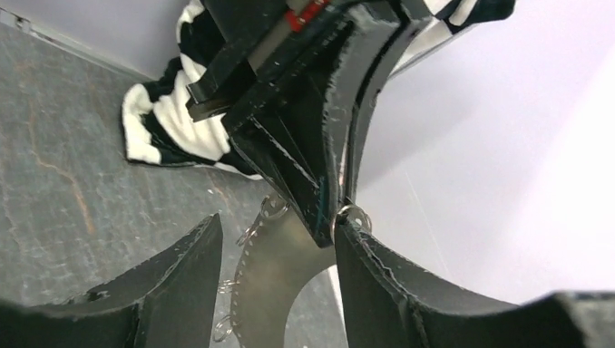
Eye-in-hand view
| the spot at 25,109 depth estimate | 47.0 centimeters |
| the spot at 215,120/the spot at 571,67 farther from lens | The spot at 571,67 |
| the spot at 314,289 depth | 79.5 centimeters |
